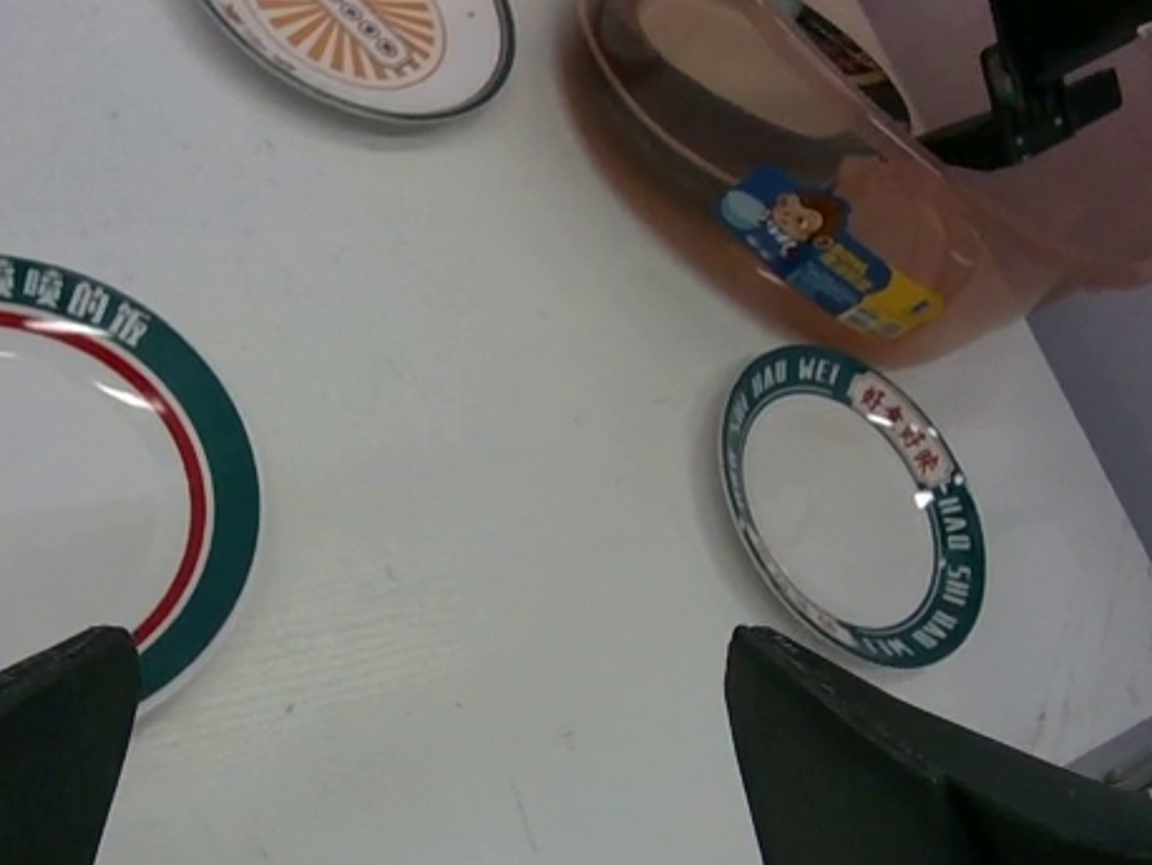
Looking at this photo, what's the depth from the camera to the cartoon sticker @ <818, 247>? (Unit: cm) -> 53.7
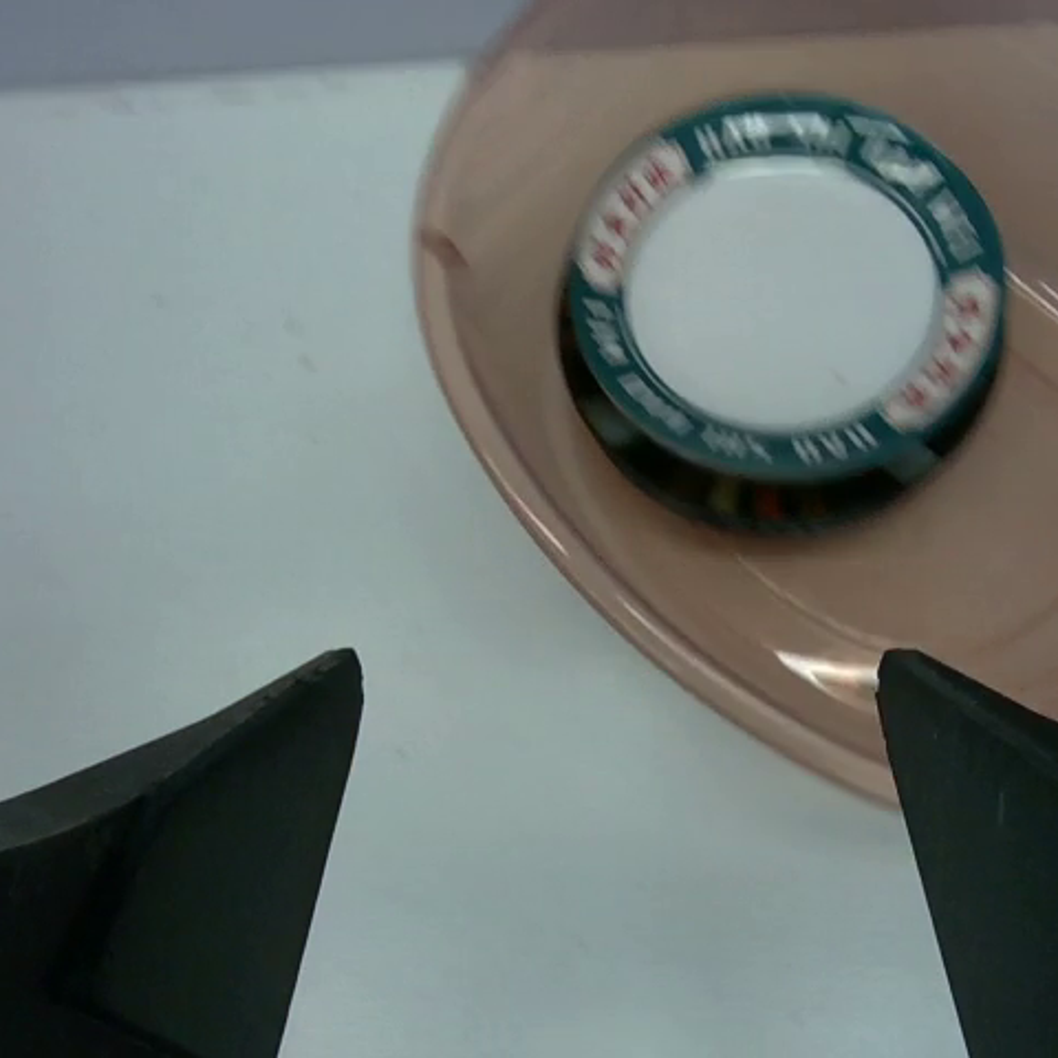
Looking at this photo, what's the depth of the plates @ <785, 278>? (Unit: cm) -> 42.8
